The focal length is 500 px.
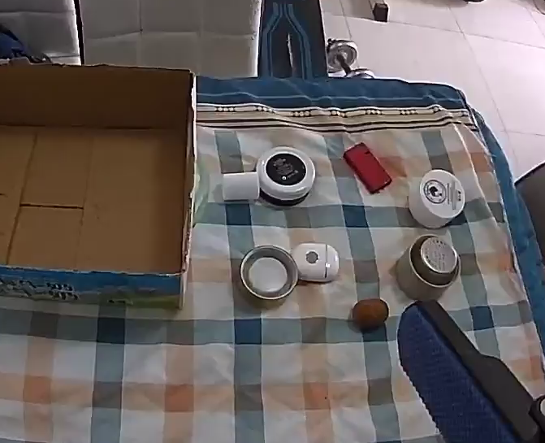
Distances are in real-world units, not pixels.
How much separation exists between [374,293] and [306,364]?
0.118 m

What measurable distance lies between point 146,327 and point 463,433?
0.456m

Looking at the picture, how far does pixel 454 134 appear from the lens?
0.672 metres

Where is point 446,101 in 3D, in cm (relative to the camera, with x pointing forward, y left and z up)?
(70.5, -26.6, 17.1)

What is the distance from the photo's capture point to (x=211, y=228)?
0.582 metres

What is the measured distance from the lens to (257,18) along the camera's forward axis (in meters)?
0.996

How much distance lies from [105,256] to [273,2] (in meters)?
1.459

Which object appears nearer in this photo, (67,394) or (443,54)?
(67,394)

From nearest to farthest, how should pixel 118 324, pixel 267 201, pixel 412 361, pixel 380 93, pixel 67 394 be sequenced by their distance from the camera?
pixel 412 361
pixel 67 394
pixel 118 324
pixel 267 201
pixel 380 93

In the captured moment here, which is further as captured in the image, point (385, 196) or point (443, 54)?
point (443, 54)

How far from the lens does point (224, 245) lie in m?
0.573

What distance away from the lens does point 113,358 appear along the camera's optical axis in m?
0.483

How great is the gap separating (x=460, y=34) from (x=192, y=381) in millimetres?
2114

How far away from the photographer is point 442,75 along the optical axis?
6.255 feet

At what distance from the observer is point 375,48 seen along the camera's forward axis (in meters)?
1.918

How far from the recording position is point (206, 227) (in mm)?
580

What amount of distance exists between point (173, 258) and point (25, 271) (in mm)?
177

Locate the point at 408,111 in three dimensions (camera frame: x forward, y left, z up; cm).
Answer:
(68.7, -19.8, 15.1)

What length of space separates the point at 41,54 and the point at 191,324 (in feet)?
2.903

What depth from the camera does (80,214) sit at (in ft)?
1.822

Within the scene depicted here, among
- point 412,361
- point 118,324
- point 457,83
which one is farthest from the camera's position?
point 457,83

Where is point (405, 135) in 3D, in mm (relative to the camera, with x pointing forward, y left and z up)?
(673, -188, 115)

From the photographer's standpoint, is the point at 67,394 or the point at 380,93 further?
the point at 380,93
